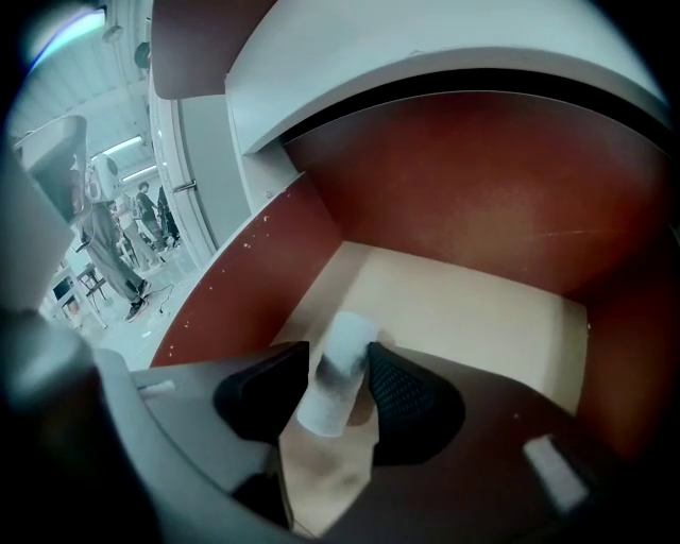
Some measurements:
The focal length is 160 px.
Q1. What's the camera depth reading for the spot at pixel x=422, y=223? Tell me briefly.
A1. Somewhere near 12.6 cm.

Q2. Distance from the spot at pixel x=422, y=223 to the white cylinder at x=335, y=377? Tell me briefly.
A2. approx 13.6 cm

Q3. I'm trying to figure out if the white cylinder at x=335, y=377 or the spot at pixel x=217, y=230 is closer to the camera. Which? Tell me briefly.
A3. The white cylinder at x=335, y=377 is nearer.

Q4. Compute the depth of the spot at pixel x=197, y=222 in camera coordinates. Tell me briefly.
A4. 33.0 cm from the camera.

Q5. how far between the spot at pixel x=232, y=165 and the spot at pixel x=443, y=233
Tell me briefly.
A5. The distance is about 53.5 cm.

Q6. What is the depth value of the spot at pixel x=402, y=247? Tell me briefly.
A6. Maybe 16.1 cm.

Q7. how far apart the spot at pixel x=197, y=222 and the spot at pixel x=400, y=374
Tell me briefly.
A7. Roughly 51.0 cm in a straight line.

